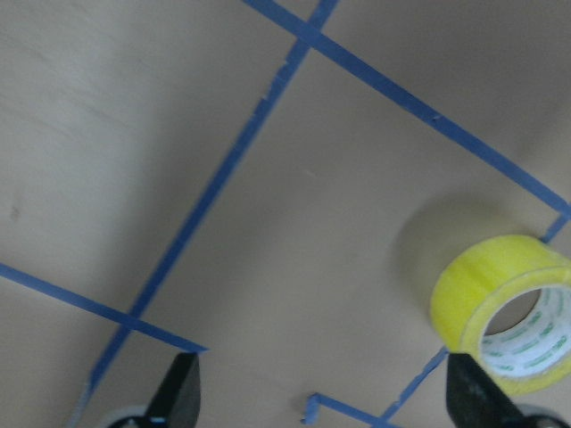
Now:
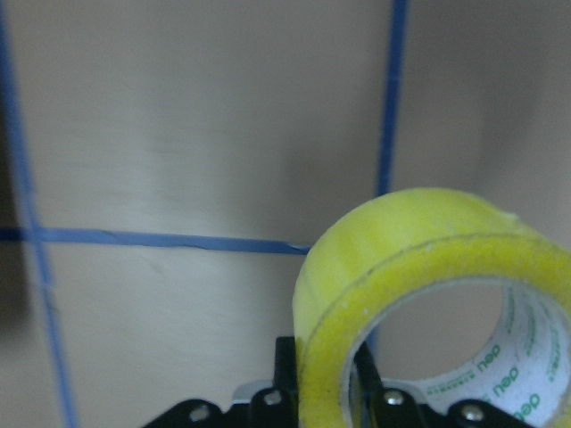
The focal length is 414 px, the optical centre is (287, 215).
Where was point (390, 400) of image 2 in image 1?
on the gripper
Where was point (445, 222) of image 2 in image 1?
moved
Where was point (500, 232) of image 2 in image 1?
moved
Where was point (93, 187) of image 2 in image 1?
out of view
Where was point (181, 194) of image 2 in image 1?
out of view
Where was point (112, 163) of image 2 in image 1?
out of view
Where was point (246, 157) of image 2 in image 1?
out of view
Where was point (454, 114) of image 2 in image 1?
out of view
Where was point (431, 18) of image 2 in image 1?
out of view
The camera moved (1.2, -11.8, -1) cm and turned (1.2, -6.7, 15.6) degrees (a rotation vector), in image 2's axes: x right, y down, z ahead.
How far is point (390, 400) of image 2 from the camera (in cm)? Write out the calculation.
In image 1: it moves with the camera, so can't triangulate
Depth ≈ 11.2 cm
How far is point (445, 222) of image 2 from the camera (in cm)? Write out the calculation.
In image 1: it moved, so can't triangulate
Depth ≈ 13.4 cm
